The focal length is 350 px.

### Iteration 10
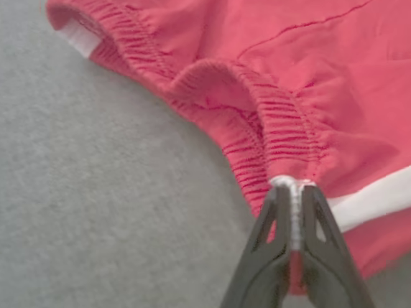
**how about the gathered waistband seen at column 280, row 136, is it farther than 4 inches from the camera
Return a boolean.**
true

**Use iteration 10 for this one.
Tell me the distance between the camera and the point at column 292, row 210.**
3.5 inches or so.

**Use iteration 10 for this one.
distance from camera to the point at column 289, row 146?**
4.8 inches or so.


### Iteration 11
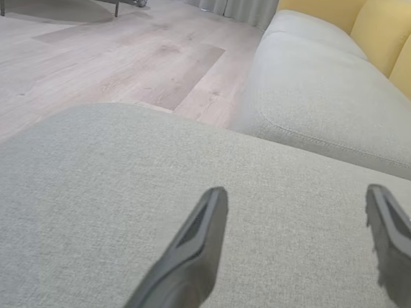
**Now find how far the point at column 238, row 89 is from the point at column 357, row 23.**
It's about 51.9 inches.

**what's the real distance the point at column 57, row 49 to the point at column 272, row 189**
About 61.8 inches.

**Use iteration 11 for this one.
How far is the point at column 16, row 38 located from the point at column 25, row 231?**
That's roughly 64.6 inches.


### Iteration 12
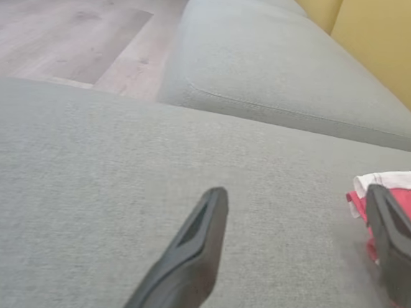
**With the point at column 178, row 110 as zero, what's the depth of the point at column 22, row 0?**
Around 59.0 inches, I think.

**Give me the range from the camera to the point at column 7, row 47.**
That's 56.6 inches.

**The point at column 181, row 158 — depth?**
The camera is 13.5 inches from the point at column 181, row 158.


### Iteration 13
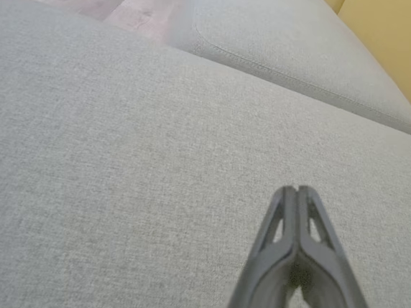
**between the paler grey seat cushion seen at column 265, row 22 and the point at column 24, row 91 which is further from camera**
The paler grey seat cushion seen at column 265, row 22 lies farther out.

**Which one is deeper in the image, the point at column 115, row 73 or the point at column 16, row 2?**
The point at column 16, row 2, by depth.

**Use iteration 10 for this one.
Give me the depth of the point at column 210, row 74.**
Maybe 6.1 inches.

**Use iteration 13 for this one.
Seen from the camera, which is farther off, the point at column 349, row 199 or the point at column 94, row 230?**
The point at column 349, row 199, it's more distant.

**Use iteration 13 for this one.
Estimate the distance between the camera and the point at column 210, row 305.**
Roughly 7.7 inches from the viewpoint.

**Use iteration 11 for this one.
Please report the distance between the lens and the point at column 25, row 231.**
Estimated at 11.6 inches.

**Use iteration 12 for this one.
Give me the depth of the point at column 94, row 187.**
Roughly 11.4 inches from the viewpoint.

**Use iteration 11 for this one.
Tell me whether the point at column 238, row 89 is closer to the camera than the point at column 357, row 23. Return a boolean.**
true

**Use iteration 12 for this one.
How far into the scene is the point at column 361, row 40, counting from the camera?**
I'd estimate 48.2 inches.

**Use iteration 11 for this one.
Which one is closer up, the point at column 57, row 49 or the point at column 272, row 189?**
The point at column 272, row 189 is closer to the camera.

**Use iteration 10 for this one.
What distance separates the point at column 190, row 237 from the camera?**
About 6.0 inches from the camera.

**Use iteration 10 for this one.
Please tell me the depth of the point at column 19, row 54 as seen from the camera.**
That's 8.8 inches.

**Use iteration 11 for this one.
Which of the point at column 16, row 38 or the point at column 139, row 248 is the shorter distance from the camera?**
The point at column 139, row 248, it seems.

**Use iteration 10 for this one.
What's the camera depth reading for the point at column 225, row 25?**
8.1 inches, roughly.

